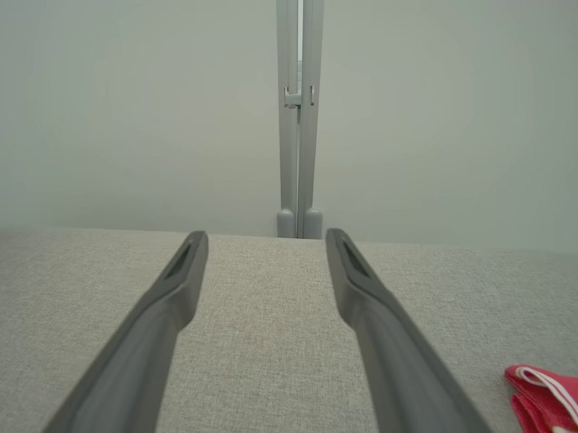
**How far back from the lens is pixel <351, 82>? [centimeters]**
about 55.0 centimeters

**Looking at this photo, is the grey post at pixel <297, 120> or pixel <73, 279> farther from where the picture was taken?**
the grey post at pixel <297, 120>

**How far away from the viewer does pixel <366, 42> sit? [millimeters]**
about 517 millimeters

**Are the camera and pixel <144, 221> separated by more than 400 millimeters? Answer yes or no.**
yes

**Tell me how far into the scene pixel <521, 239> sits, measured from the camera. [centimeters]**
about 69.3 centimeters

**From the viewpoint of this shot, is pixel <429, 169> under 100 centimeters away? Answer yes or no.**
yes

